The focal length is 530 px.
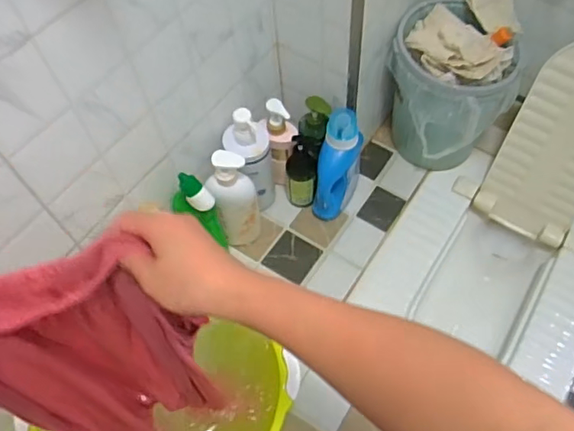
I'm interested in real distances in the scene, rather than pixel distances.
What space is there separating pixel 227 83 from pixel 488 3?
1.769ft

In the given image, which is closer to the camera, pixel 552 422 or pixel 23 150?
pixel 552 422

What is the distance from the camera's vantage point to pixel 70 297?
0.45 meters

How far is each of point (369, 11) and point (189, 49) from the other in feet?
0.96

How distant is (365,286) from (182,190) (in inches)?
15.31

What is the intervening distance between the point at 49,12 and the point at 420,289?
0.76 meters

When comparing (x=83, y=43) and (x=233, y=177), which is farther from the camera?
(x=233, y=177)

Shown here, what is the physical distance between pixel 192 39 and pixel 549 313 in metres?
0.85

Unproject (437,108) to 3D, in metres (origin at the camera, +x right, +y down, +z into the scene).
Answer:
(0.285, -0.199, 0.969)

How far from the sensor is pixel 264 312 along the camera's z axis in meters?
0.36

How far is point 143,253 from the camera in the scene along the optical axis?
41.3cm

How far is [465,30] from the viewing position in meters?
0.99

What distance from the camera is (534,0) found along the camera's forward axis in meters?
1.12

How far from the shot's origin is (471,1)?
1.02 meters

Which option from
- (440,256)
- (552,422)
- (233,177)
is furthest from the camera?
(440,256)

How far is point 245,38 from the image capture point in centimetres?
93.9

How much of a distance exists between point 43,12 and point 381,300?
701 mm

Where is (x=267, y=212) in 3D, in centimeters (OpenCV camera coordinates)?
(-3.7, -0.6, 115.0)

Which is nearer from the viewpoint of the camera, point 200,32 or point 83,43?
point 83,43

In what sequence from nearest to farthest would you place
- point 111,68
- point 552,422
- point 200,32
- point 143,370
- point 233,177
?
point 552,422, point 143,370, point 111,68, point 200,32, point 233,177

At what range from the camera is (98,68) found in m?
0.70

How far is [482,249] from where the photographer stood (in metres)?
1.22

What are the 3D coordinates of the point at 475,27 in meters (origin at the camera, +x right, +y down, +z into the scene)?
(0.381, -0.375, 1.033)
